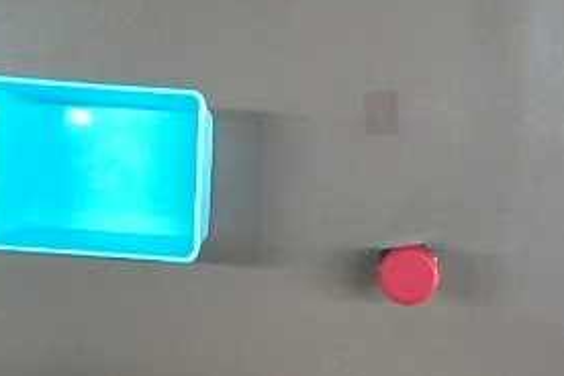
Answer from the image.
[request] I'd like to know the width of the red button. No need to be exact.
[reply] 0.04 m
